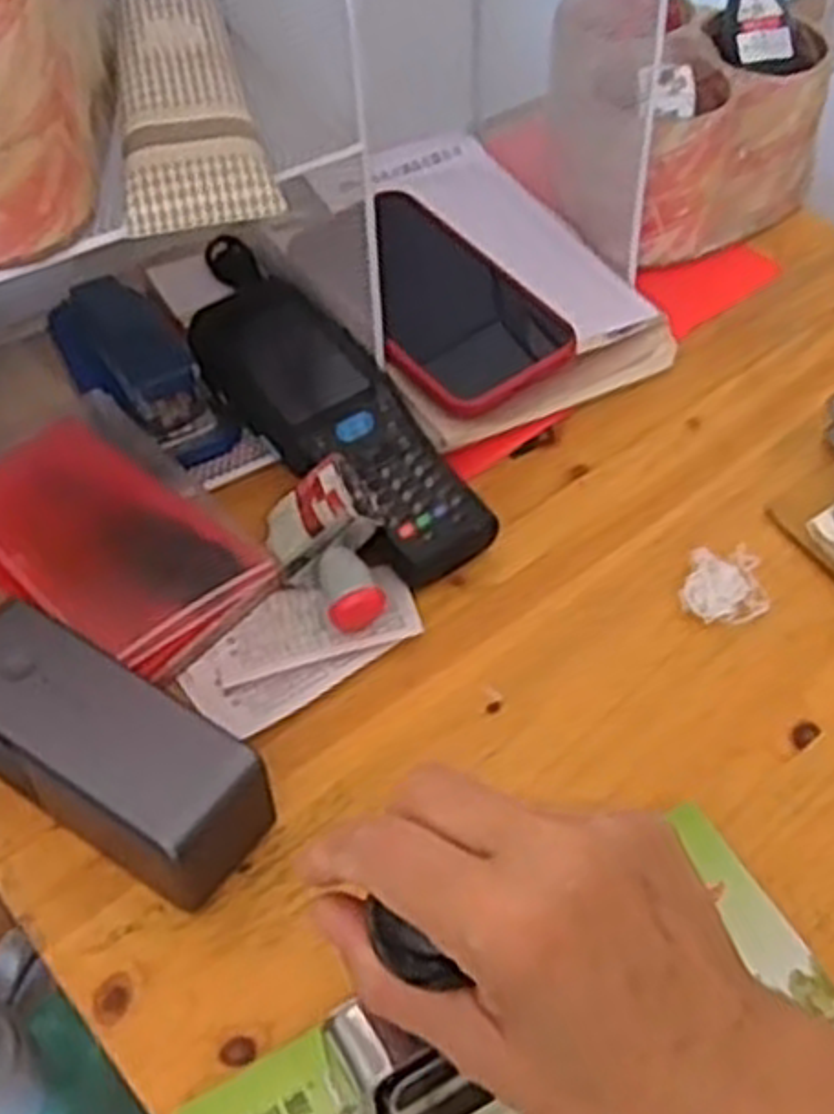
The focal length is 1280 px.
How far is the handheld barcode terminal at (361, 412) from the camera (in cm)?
60.6
